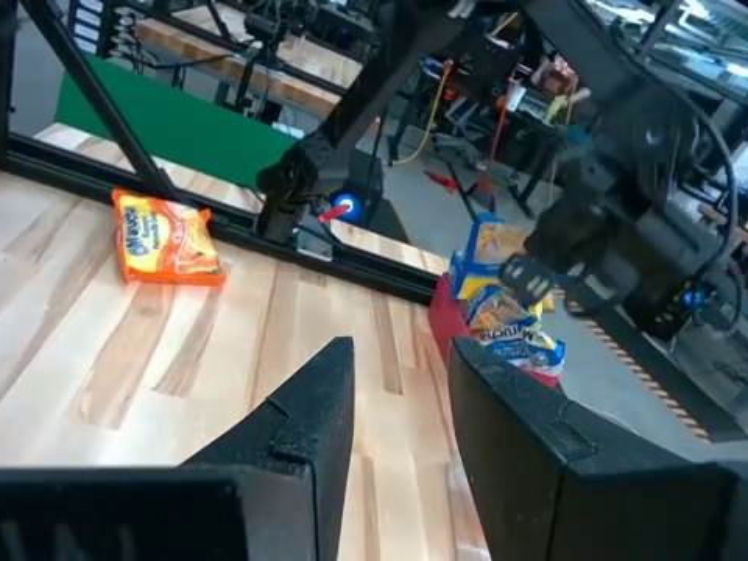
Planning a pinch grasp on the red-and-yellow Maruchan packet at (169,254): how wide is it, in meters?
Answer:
0.101 m
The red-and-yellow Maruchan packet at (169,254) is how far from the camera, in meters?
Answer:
0.567 m
